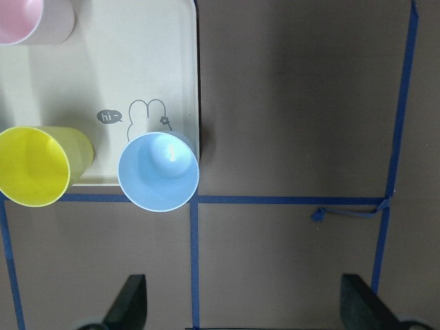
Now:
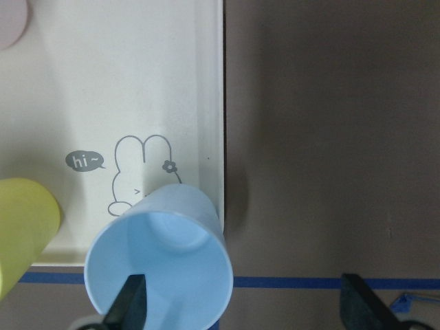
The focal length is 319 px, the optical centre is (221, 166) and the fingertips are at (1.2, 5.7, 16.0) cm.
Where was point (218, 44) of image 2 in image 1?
[194, 40]
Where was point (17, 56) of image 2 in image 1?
[66, 47]
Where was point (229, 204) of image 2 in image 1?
[203, 145]
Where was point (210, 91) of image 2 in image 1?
[189, 71]
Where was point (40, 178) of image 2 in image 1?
[81, 128]
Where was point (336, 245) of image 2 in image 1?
[274, 174]
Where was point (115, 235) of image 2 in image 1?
[132, 153]
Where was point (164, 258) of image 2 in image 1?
[161, 179]
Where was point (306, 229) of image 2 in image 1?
[254, 164]
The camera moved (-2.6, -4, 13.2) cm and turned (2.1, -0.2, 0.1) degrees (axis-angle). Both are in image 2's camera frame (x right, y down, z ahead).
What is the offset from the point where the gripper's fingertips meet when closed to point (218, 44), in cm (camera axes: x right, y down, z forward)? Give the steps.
Match in image 1: (194, 40)
Lens distortion: small
With the camera's turn undone = (194, 40) rotated by (-2.1, 0.2, -0.1) degrees = (195, 53)
Shift in x = 195 - 218 = -23 px
Pixels from centre = 195 - 221 = -26 px
Depth = (focal length * move right - pixels from centre * move ahead) / shift = (319 * (-2.6) - (-26) * 13.2) / (-23) = (-829.4 - (-343.2)) / (-23) = -486.2 / (-23) = 21.1 cm
Right of the camera = (x - centre x) * depth / focal length = (218 - 221) * 21.1 / 319 = -0.2 cm
Down from the camera = (y - centre y) * depth / focal length = (44 - 166) * 21.1 / 319 = -8.1 cm
From the fingertips = (right, down, depth) - fingertips = (-0.2, -8.1, 21.1) - (1.2, 5.7, 16.0) = (-1.4, -13.8, 5.1) cm
Is that point where the fingertips would close? no
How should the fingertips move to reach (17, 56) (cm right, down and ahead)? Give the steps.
Match in image 1: (66, 47)
Lens distortion: small
With the camera's turn undone = (66, 47) rotated by (-2.1, 0.2, -0.1) degrees = (69, 61)
Shift in x = 69 - 17 = 52 px
Pixels from centre = 69 - 221 = -152 px
Depth = (focal length * move right - pixels from centre * move ahead) / shift = (319 * (-2.6) - (-152) * 13.2) / 52 = (-829.4 - (-2006.4)) / 52 = 1177 / 52 = 22.6 cm
Right of the camera = (x - centre x) * depth / focal length = (17 - 221) * 22.6 / 319 = -14.5 cm
Down from the camera = (y - centre y) * depth / focal length = (56 - 166) * 22.6 / 319 = -7.8 cm
From the fingertips = (right, down, depth) - fingertips = (-14.5, -7.8, 22.6) - (1.2, 5.7, 16.0) = (-15.7, -13.5, 6.6) cm
Is that point where the fingertips would close? no
